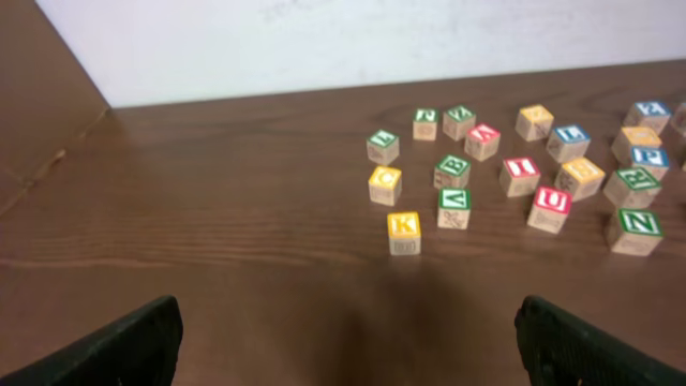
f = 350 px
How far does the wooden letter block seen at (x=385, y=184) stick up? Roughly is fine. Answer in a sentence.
The wooden letter block seen at (x=385, y=184) stands 3 cm high.

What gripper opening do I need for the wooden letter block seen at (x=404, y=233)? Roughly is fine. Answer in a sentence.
Measured across, the wooden letter block seen at (x=404, y=233) comes to 3 cm.

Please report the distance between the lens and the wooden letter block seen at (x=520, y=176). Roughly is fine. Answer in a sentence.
The wooden letter block seen at (x=520, y=176) lies at roughly 36 cm from the camera.

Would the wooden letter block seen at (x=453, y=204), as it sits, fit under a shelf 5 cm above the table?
yes

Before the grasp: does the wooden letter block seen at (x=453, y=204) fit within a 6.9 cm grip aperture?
yes

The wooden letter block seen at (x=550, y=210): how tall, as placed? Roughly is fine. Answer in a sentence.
The wooden letter block seen at (x=550, y=210) stands 3 cm high.

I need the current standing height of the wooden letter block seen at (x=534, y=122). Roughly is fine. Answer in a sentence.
The wooden letter block seen at (x=534, y=122) rises 3 cm from the table.

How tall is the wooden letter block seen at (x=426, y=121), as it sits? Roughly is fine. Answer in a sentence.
As it sits, the wooden letter block seen at (x=426, y=121) is 3 cm tall.

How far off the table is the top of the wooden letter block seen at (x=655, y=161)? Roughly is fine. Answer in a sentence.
Measured up from the table, the highest point of the wooden letter block seen at (x=655, y=161) is at 3 cm.

